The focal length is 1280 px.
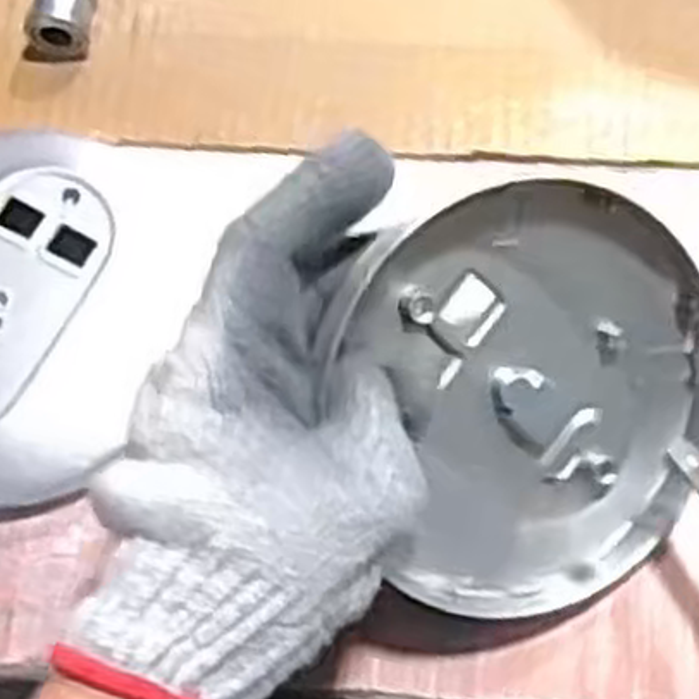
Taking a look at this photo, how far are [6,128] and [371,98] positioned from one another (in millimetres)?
138

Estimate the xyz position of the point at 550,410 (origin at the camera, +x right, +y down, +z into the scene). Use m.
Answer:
(0.065, 0.020, 0.418)

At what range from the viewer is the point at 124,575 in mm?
350

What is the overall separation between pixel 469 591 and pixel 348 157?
5.58 inches

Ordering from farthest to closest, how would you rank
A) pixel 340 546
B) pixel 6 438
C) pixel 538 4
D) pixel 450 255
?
pixel 538 4 → pixel 6 438 → pixel 450 255 → pixel 340 546

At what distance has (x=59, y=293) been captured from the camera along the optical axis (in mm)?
450

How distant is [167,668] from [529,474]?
0.138m

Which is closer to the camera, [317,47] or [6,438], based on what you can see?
[6,438]

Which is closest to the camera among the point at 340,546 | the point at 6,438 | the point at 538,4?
the point at 340,546

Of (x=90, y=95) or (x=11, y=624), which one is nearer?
(x=11, y=624)

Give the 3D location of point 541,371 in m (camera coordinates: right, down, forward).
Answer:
(0.062, 0.007, 0.414)

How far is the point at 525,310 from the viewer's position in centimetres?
40.7

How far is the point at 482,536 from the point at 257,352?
112 mm

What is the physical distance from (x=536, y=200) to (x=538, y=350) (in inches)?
1.97

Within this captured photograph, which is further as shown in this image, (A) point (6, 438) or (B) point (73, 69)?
(B) point (73, 69)

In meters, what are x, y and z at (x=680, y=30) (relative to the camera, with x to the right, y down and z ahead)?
(0.125, -0.120, 0.473)

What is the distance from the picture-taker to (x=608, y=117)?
0.468m

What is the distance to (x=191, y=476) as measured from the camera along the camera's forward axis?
342mm

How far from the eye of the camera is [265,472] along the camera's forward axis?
34.3 centimetres

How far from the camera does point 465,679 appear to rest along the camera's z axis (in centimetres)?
42.4

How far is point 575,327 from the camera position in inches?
16.27

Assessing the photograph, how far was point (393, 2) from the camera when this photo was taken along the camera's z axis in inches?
19.45

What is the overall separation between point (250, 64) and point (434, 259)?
144mm
